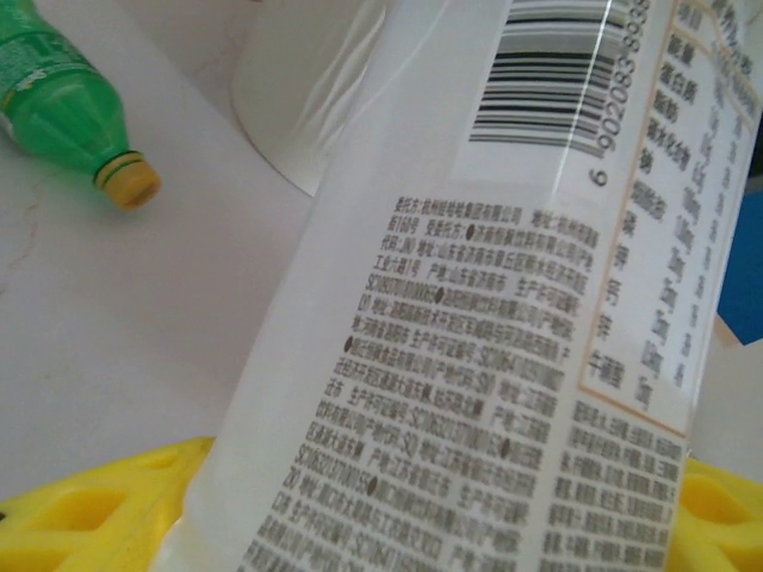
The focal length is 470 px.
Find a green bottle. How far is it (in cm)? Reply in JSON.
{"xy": [59, 113], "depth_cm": 24.6}
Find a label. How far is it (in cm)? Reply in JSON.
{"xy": [477, 358], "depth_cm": 5.7}
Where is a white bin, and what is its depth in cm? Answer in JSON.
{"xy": [304, 84], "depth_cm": 34.6}
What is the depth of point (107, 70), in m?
0.354
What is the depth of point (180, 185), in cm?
33.6
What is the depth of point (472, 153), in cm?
6.7
